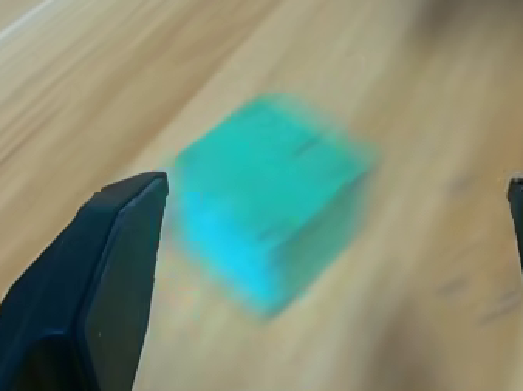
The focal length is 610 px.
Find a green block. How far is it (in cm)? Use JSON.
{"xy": [270, 201], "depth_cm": 15.5}
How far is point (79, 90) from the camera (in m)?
0.23
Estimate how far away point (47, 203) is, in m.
0.20
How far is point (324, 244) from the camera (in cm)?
17.5
